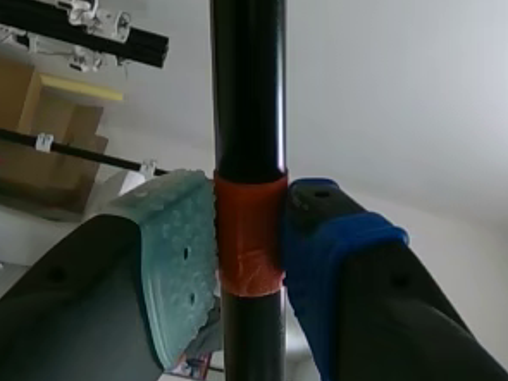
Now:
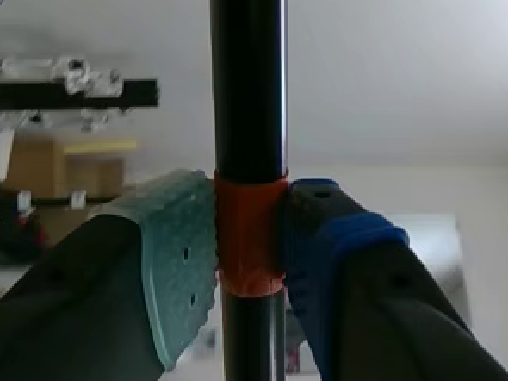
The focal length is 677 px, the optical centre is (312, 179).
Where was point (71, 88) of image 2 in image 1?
[74, 19]
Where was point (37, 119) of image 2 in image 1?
[23, 40]
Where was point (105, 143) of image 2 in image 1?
[90, 87]
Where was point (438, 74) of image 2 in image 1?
[459, 123]
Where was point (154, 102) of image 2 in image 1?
[157, 62]
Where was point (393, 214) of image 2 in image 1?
hidden
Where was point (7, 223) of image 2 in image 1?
out of view
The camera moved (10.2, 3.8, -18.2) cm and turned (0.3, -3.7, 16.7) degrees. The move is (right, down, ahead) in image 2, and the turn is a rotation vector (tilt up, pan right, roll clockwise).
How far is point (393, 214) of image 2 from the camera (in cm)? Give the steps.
Match in image 1: hidden, so can't triangulate
Depth by eye ≈ 282.3 cm
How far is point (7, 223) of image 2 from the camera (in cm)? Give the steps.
Match in image 1: out of view, so can't triangulate
Depth by eye ≈ 217.9 cm
